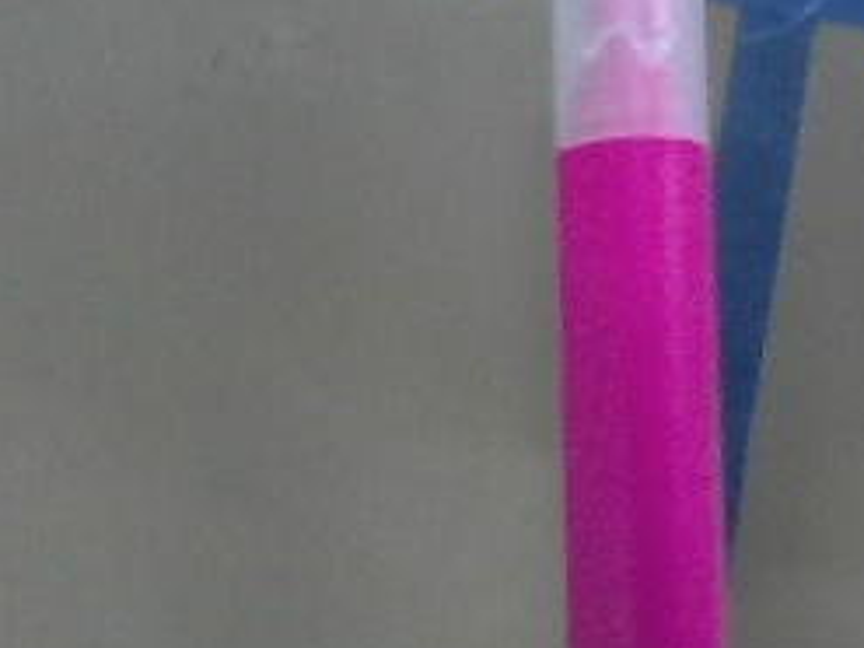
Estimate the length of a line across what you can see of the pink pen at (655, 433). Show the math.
Actual size ≈ 1.4 cm
Opposite edges: (566, 436), (716, 431)
Size in the image = √((716 - 566)² + (436 - 431)²) = 150 px
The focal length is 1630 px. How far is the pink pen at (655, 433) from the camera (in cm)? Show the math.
Distance from the camera = focal length × actual size / size in the image = 1630 × 1.4 / 150 = 15.2 cm
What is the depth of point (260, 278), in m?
0.20
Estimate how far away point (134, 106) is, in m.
0.20
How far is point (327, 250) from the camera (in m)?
0.20
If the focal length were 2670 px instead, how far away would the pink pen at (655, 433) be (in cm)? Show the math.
Distance from the camera = focal length × actual size / size in the image = 2670 × 1.4 / 150 = 24.9 cm
